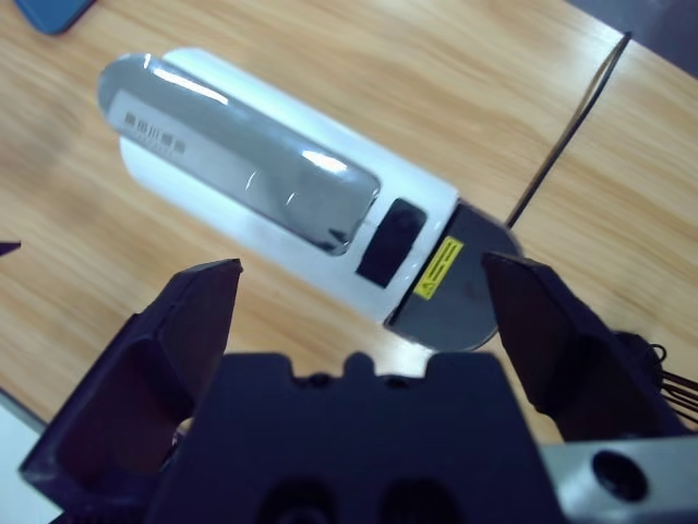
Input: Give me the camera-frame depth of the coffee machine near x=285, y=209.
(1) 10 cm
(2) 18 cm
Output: (2)
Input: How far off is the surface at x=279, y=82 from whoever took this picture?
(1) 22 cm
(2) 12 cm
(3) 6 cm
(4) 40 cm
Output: (4)
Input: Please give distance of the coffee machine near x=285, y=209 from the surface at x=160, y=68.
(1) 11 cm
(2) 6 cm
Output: (1)
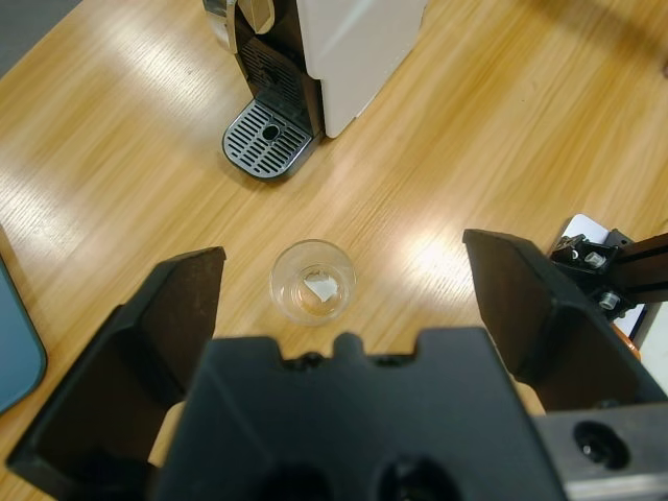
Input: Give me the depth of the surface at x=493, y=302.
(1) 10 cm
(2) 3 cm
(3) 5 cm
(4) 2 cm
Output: (1)
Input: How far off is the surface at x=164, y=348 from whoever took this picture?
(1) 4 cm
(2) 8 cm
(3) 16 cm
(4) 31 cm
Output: (2)
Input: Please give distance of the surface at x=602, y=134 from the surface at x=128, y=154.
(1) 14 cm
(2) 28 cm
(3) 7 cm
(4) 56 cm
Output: (4)
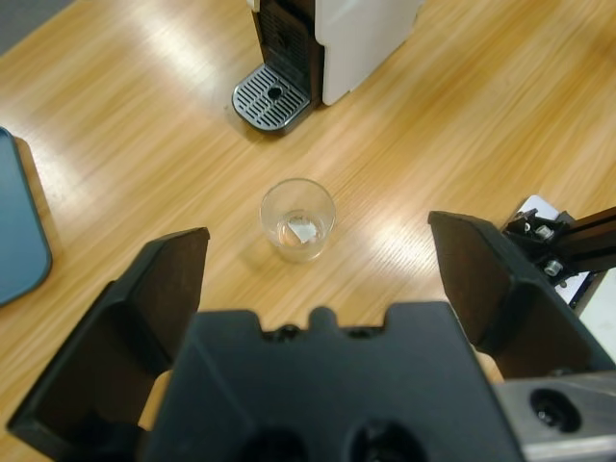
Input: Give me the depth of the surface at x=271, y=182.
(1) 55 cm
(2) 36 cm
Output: (2)
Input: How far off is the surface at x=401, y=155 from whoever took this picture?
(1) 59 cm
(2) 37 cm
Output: (2)
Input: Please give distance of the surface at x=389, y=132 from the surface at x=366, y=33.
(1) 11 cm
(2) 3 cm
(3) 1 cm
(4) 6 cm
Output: (1)
